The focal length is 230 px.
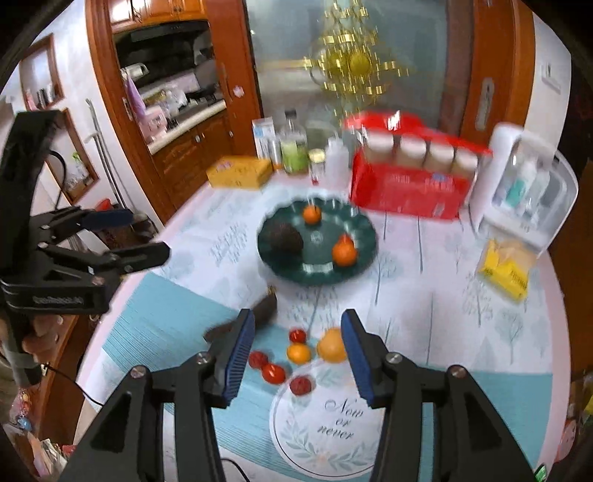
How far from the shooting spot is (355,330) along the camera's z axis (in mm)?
97

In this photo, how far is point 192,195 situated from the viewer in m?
1.46

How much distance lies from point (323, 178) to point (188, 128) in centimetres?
119.3

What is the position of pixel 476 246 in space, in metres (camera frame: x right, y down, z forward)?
(0.426, -0.022, 0.417)

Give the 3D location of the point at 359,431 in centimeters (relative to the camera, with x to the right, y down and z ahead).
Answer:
(8.7, 24.9, 24.0)

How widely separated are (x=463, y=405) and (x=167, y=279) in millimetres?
515

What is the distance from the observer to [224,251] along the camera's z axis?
0.47 meters

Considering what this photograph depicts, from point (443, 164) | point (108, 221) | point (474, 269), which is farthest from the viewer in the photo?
point (474, 269)

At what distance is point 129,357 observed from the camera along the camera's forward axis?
32.2 centimetres

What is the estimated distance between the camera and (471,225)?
457mm

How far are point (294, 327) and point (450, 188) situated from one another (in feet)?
1.38

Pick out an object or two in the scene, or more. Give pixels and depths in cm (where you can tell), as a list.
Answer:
- frosted glass door (297, 63)
- yellow box (239, 171): 59.0 cm
- yellow packet (506, 273)
- clear cover (526, 193)
- gold hanging ornament (352, 63): 40.4 cm

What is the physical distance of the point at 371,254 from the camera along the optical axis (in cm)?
40.3

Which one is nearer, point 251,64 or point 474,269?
point 474,269

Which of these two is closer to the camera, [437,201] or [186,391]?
[186,391]

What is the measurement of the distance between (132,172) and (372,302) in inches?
54.97

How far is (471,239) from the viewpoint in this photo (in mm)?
431

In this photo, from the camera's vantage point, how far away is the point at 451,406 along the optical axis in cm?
4.9
